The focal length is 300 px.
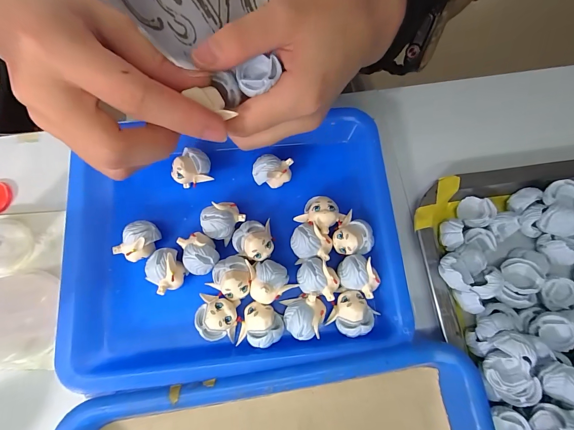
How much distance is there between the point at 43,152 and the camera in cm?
23.7

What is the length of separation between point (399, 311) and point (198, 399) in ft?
0.433

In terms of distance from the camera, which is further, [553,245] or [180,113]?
[553,245]

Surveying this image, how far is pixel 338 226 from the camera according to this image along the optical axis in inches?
8.46

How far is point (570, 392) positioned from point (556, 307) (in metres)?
0.058

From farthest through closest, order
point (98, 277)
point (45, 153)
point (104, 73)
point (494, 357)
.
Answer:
point (45, 153) → point (98, 277) → point (494, 357) → point (104, 73)

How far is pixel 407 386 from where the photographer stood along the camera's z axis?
7.84 inches

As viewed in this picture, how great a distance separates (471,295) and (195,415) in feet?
0.644

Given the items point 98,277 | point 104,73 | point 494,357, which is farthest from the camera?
point 98,277

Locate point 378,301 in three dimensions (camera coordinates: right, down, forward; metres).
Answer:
(0.063, 0.060, 0.207)

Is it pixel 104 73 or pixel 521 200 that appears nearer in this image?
pixel 104 73

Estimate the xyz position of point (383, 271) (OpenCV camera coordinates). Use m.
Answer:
(0.065, 0.038, 0.204)

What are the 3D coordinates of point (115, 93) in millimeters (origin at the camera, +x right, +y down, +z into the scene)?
(-72, -51, 127)

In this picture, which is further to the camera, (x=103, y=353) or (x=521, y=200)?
(x=521, y=200)

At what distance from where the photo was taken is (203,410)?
19.5 centimetres

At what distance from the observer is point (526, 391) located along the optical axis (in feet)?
0.590

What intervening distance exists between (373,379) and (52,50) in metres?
0.243

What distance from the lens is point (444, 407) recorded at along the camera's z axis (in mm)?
194

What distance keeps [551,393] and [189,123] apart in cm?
25.2

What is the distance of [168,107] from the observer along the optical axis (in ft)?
0.441

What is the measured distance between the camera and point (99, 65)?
12.3cm

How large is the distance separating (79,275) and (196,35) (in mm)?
184

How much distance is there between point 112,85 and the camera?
0.126 meters
